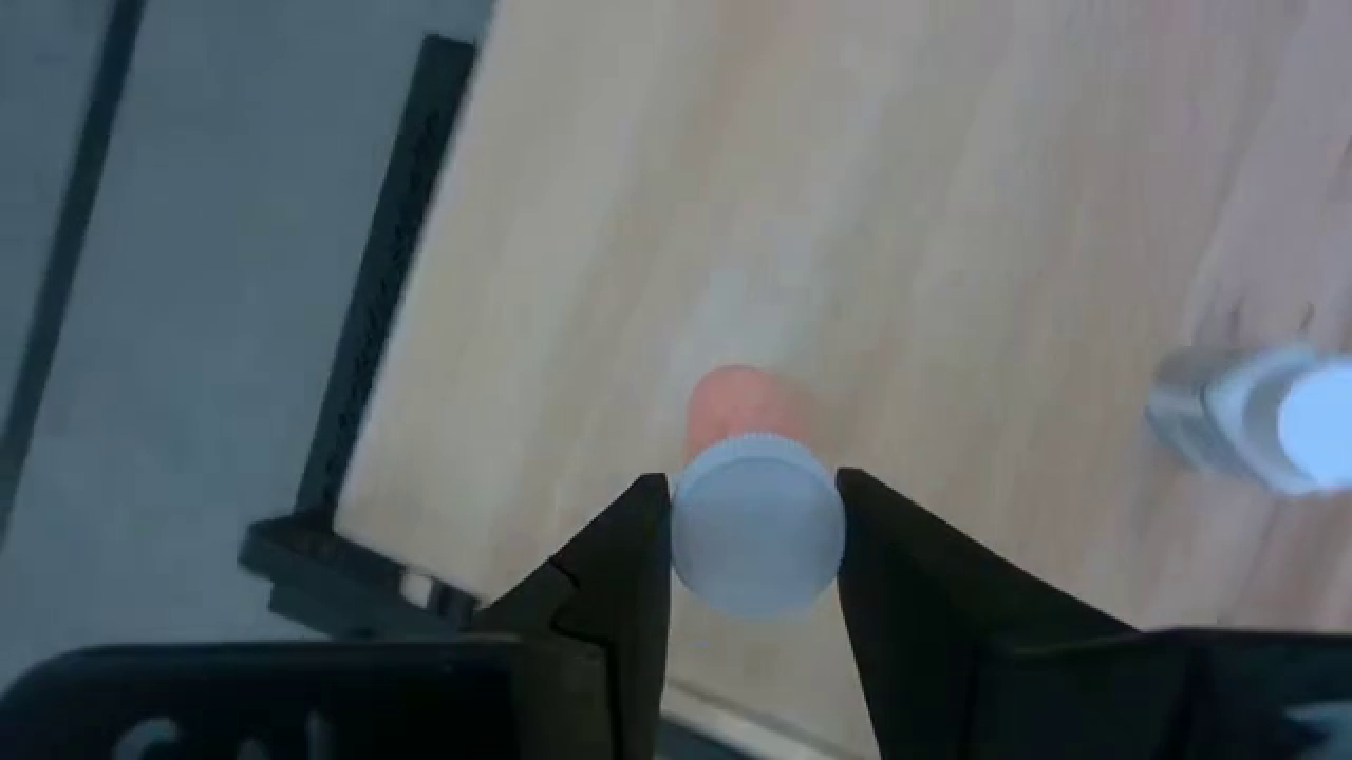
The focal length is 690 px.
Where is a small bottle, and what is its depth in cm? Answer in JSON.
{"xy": [1251, 408], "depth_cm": 22.7}
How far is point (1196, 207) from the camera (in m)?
0.16
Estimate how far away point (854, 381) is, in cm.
17.5
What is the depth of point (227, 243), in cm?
124.0
